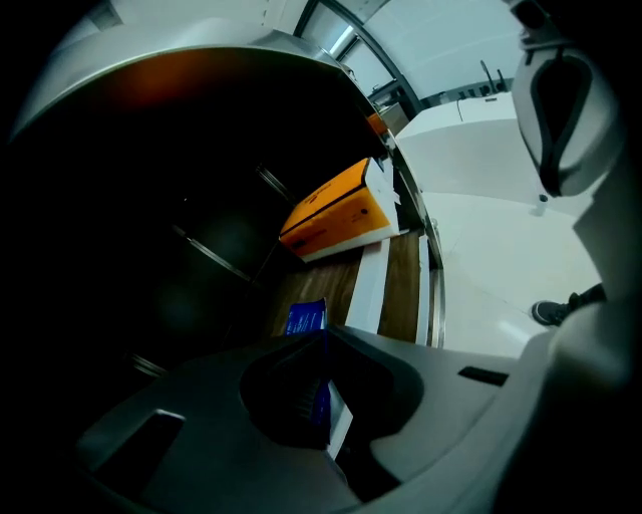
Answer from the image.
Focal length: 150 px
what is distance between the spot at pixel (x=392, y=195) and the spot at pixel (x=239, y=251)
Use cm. about 43.9 cm
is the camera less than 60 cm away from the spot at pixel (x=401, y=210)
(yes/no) yes
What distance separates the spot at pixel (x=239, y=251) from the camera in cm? about 43.7 cm
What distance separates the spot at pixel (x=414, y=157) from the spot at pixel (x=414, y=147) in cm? about 10.1 cm
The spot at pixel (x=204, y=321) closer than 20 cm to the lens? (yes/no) no
